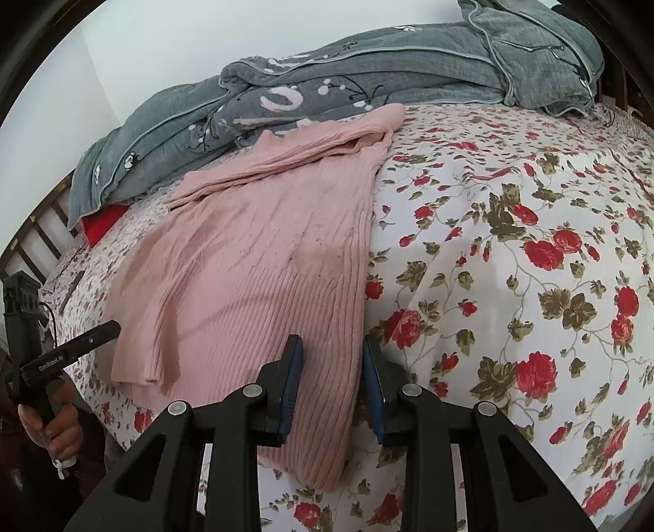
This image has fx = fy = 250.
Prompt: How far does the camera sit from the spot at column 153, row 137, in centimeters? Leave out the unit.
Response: 48.5

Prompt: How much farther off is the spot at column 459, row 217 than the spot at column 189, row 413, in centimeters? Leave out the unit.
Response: 6.3

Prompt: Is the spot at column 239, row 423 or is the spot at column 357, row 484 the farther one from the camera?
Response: spot at column 357, row 484

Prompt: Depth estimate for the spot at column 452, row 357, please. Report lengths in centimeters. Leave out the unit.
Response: 9.3

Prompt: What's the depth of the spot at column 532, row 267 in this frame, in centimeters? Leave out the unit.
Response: 9.3

